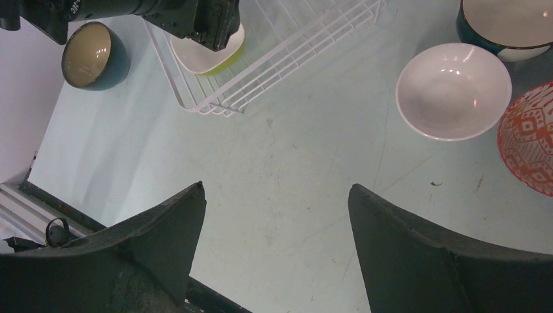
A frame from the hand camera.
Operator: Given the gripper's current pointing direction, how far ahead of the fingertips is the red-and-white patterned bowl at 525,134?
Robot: Roughly 131 mm ahead of the tips.
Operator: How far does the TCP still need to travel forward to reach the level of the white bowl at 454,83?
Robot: 204 mm or so.
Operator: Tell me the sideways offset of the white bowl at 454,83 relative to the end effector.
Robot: It comes to 217 mm to the right.
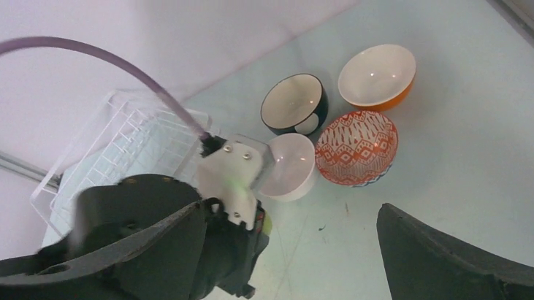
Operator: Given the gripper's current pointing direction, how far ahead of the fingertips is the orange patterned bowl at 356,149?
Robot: Roughly 249 mm ahead of the tips.
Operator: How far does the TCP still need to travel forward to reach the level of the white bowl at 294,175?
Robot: 245 mm or so.
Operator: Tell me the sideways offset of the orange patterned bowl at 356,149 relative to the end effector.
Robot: It comes to 97 mm to the right.
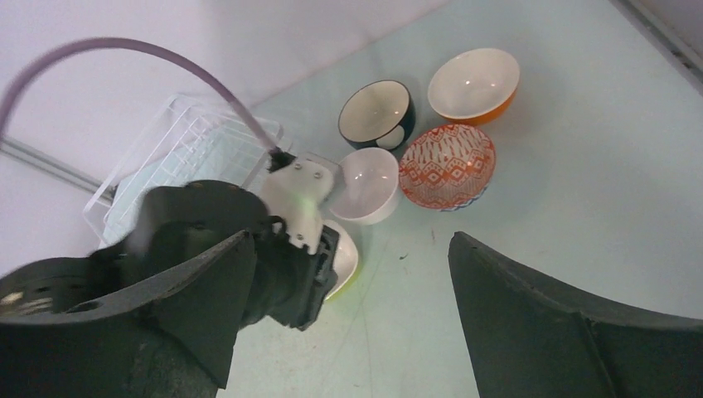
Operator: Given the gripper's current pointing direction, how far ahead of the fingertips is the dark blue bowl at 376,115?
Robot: Roughly 371 mm ahead of the tips.
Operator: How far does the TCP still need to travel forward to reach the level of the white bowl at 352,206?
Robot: 237 mm or so.
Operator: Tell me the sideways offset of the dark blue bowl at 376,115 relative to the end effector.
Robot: It comes to 37 mm to the right.
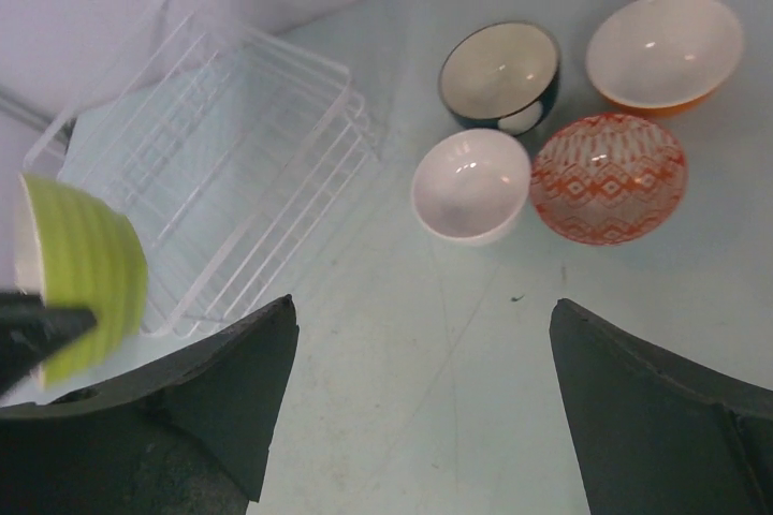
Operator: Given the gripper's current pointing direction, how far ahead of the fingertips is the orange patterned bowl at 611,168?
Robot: Roughly 234 mm ahead of the tips.
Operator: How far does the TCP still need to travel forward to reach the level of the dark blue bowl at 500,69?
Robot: 362 mm or so.
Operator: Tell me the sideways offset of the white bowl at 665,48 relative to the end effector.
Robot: It comes to 215 mm to the right.
